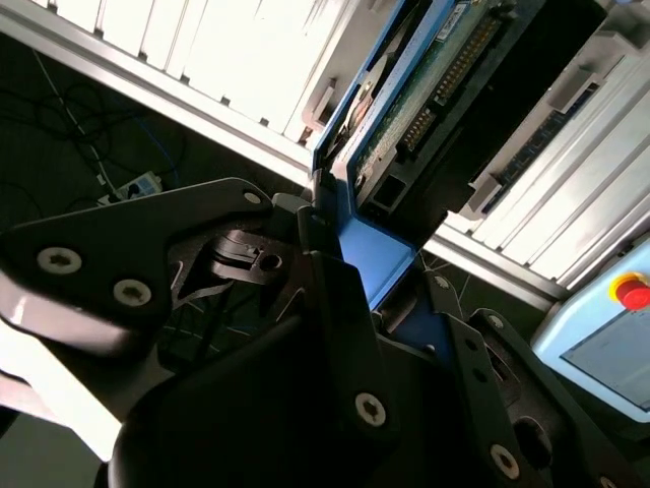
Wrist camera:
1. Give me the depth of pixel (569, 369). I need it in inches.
Close to 18.5 in.
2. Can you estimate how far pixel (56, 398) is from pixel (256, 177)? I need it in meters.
Roughly 1.271 m.
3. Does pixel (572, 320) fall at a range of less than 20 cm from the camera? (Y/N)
N
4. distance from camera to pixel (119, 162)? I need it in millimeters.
About 1289 mm from the camera.
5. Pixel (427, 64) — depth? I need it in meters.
I'd estimate 0.133 m.
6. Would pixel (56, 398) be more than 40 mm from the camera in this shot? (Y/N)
Y
